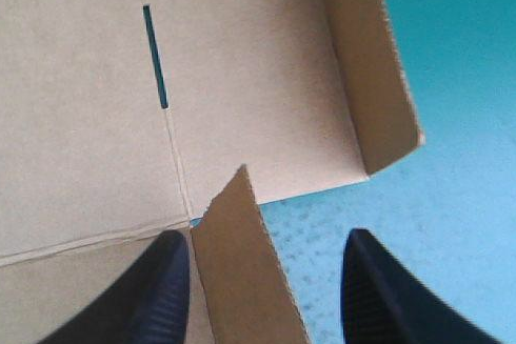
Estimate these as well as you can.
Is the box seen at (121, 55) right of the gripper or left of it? left
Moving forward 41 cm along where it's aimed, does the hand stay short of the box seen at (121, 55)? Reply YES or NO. NO.
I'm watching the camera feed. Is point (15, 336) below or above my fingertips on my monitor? Below.
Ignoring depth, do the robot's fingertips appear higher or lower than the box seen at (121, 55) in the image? Lower.
